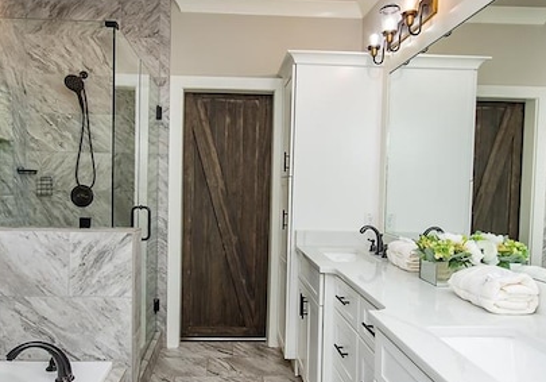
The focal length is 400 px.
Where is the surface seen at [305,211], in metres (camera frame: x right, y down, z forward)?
(0.22, 0.14, 2.87)

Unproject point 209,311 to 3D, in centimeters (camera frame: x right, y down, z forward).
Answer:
(-56, 105, 350)

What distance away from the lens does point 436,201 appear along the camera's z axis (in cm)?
227

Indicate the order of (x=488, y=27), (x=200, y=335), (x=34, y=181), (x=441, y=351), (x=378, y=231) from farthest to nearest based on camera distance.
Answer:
(x=200, y=335) > (x=378, y=231) > (x=34, y=181) > (x=488, y=27) > (x=441, y=351)

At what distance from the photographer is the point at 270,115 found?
11.5ft

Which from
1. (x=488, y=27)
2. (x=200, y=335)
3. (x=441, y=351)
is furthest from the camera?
(x=200, y=335)

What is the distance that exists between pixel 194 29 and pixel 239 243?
1.81m

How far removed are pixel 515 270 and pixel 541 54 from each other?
2.64 feet

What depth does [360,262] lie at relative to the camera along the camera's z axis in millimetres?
2425

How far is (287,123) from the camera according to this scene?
3037mm

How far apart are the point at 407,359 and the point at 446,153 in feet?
4.30

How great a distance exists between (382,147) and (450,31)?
0.95 meters

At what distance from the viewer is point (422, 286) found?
72.8 inches

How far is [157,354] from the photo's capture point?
302 cm

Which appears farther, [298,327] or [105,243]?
[298,327]

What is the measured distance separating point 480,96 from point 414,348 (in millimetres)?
1241

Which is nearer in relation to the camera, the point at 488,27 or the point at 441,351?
the point at 441,351

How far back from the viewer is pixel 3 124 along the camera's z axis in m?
2.31

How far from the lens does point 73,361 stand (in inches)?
72.9

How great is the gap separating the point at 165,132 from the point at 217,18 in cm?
101

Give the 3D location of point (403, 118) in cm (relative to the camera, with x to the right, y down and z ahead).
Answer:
(81, -46, 261)

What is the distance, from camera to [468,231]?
195 centimetres
